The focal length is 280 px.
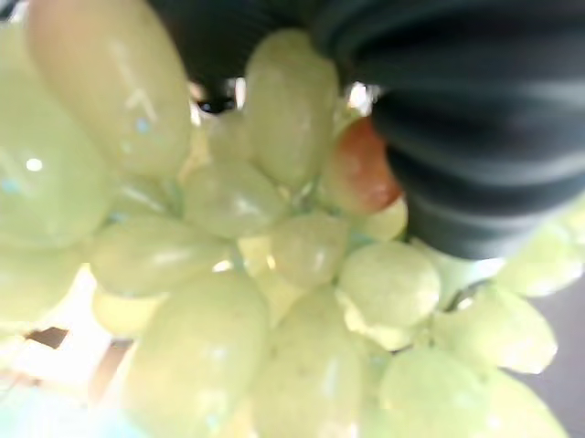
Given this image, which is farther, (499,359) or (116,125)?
(499,359)

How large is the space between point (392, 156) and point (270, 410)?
0.07 metres

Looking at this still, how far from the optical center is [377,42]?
0.05m

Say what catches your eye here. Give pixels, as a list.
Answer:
- grapes (307, 349)

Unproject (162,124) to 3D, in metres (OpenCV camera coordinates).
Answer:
(-0.032, -0.027, 0.067)

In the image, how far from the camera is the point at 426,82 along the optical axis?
4.4 centimetres

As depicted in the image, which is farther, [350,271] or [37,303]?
[350,271]

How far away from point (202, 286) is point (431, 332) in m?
0.08

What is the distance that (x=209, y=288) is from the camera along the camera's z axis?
0.268 ft

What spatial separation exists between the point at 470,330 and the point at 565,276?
1.30 inches

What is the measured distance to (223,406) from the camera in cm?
7.0

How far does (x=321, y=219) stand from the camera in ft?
0.30

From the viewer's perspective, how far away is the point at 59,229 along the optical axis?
0.06 meters

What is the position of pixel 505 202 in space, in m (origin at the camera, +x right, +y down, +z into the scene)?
(0.037, -0.007, 0.051)

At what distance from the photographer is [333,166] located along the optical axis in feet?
0.26

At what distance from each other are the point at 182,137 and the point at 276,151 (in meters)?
0.02

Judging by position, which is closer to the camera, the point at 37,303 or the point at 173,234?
the point at 37,303

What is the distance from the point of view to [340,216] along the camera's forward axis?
0.09 metres
